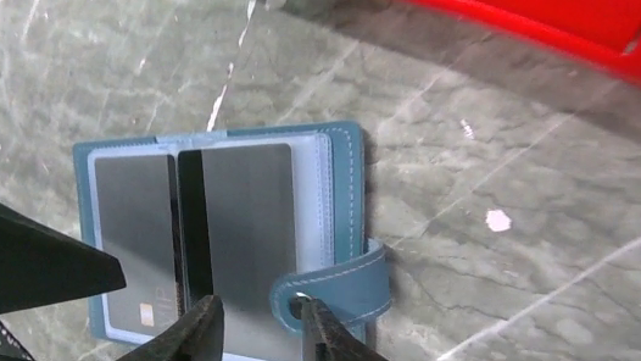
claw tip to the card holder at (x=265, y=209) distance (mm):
46
